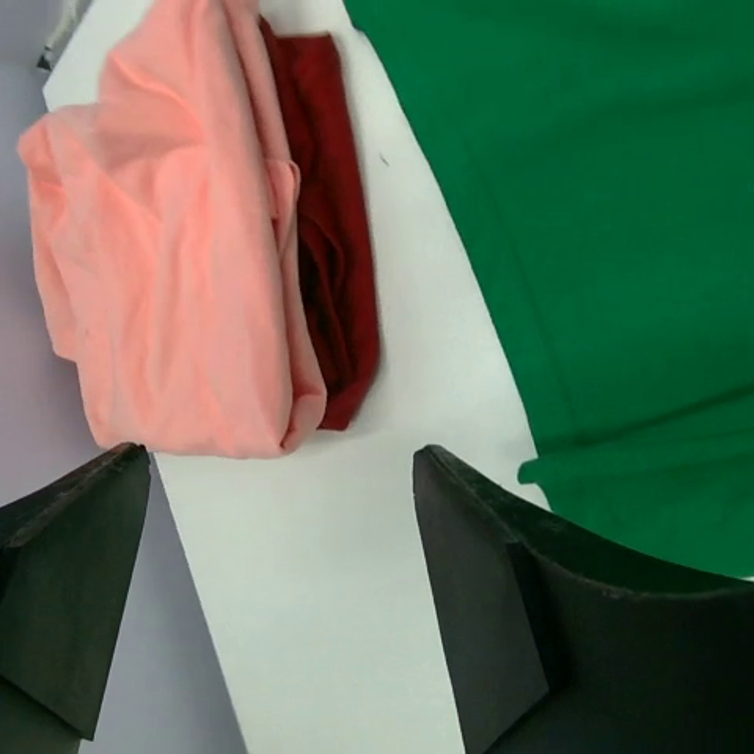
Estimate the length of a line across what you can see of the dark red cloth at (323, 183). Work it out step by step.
Real size ~ 19.3 cm
Endpoints: (302, 37), (357, 412)
Size in pixels = sqrt((357 - 302)**2 + (412 - 37)**2) = 379 px
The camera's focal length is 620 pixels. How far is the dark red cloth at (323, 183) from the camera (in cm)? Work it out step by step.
Distance = focal length * real size / size in pixels = 620 * 19.3 / 379 = 31.6 cm
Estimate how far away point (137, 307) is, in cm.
37.1
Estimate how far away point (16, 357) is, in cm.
46.1
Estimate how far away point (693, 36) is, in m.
0.204
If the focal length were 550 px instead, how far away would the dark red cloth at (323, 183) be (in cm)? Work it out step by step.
Distance = focal length * real size / size in pixels = 550 * 19.3 / 379 = 28.0 cm
